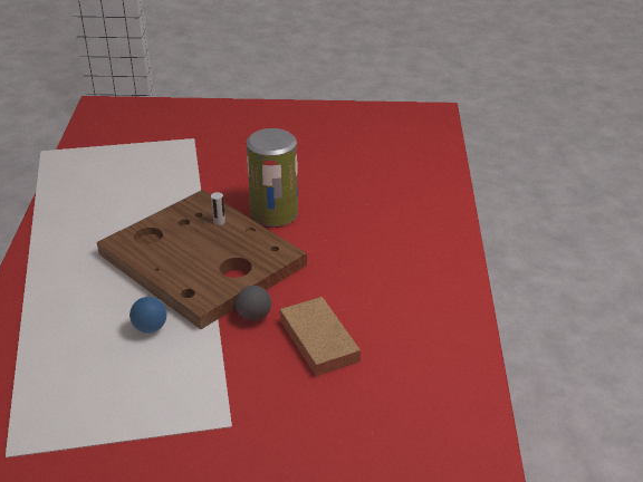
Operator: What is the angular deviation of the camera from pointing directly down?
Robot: About 53 deg
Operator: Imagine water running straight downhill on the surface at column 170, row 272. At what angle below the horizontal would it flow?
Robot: About 0 deg
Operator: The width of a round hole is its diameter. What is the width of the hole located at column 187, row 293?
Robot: About 0.017 m
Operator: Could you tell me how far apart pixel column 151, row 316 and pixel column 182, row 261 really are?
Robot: About 0.122 m
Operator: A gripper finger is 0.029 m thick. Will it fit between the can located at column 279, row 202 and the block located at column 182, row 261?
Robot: No
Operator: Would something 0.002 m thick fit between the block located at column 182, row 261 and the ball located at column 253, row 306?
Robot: Yes
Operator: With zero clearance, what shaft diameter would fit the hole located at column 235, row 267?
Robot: About 0.041 m
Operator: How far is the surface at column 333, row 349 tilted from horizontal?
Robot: About 0 deg
